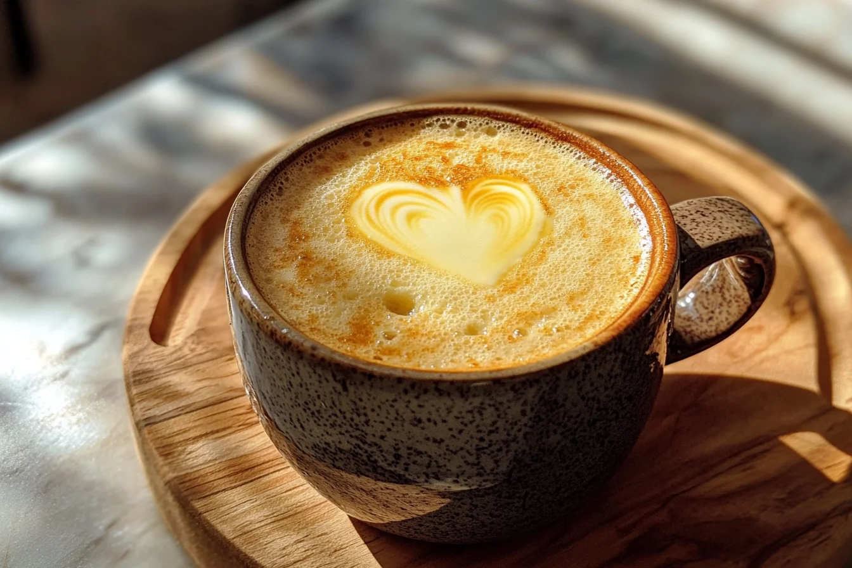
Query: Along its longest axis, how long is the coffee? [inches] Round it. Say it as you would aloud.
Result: four inches
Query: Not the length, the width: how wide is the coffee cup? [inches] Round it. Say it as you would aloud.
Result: four inches
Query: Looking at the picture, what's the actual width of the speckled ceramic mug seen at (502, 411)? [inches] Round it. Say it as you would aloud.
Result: four inches
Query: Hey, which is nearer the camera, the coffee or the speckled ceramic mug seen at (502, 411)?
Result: the speckled ceramic mug
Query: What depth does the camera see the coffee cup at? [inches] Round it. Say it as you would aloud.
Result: eleven inches
